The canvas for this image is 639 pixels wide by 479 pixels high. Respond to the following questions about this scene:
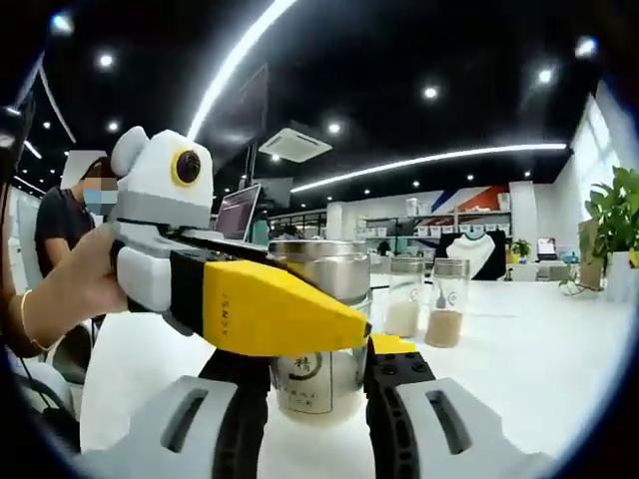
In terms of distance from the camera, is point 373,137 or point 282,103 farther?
point 373,137

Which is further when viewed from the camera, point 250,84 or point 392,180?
point 392,180

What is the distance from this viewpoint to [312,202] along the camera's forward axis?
588.8cm

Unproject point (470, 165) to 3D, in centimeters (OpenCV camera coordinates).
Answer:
(357.0, -172.6, 372.1)

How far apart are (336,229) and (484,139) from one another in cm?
423.6

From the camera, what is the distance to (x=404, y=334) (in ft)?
0.894

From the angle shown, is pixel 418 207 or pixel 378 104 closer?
pixel 378 104

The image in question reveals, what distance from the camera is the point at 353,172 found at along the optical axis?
450.2 cm

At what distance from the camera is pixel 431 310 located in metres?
0.251

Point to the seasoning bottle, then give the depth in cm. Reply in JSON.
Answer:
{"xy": [316, 384], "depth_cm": 7.0}

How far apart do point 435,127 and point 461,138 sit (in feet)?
2.157

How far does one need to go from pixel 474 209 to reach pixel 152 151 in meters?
5.437

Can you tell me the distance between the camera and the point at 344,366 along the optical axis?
0.239 ft

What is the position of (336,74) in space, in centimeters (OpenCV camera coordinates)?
(23.1, -191.7, 189.0)

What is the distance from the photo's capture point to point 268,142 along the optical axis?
10.026 ft

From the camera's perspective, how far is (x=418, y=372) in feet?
0.211

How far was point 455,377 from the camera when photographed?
0.487 ft

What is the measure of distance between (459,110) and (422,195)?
320.5 cm

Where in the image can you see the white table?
(519, 369)
